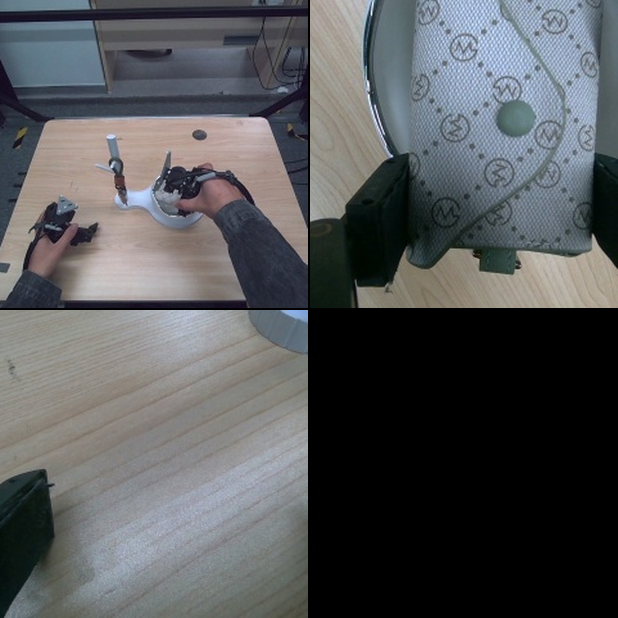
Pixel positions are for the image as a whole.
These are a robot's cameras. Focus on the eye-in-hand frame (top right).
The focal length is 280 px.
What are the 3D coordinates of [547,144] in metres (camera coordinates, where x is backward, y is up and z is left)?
(-0.079, 0.003, -0.024)

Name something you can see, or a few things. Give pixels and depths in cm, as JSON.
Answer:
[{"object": "grey patterned pouch", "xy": [500, 128], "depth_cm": 7.8}, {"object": "white dish", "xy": [617, 120], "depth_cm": 12.4}]

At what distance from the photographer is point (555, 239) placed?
0.266ft

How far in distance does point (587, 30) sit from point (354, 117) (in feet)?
0.467

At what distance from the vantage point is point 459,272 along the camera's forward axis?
21.1cm

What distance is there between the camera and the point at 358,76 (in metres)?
0.173

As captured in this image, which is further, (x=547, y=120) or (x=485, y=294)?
(x=485, y=294)

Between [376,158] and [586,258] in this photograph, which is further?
[586,258]

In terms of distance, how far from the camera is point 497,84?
78 millimetres

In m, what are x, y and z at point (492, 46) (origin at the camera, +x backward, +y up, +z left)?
(-0.077, 0.030, -0.008)

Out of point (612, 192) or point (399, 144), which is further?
point (399, 144)

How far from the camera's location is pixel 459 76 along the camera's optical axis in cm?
7.8

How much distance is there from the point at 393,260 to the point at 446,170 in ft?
0.091

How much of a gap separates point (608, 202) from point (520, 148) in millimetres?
30

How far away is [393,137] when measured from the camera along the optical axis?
0.116 metres

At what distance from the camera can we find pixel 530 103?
7.8 centimetres

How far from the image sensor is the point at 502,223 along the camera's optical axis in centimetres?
8.0

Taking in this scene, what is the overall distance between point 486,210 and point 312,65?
146 mm
